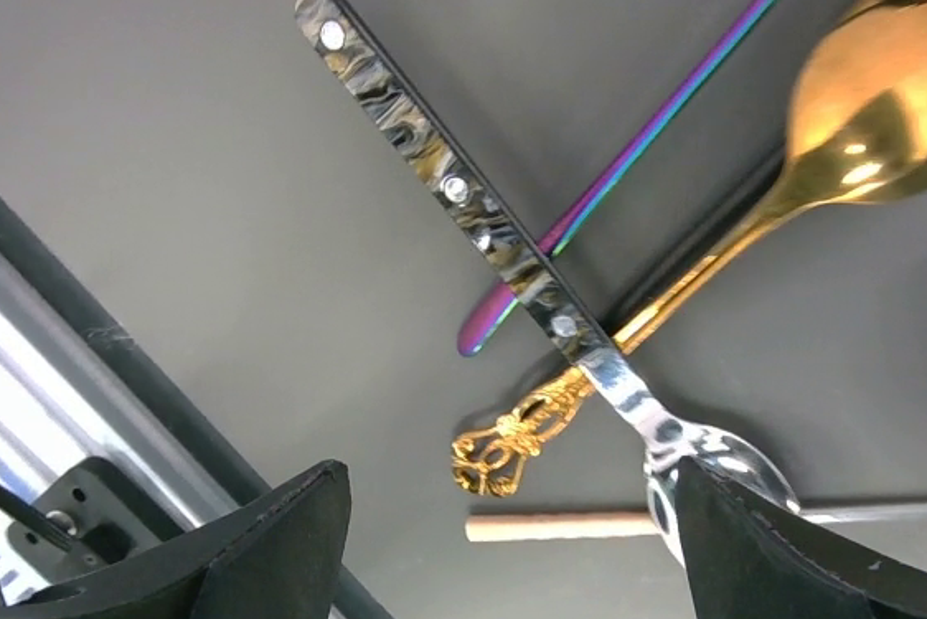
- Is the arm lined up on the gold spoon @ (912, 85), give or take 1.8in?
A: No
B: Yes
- A
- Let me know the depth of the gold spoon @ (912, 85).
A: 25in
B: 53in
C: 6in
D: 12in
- C
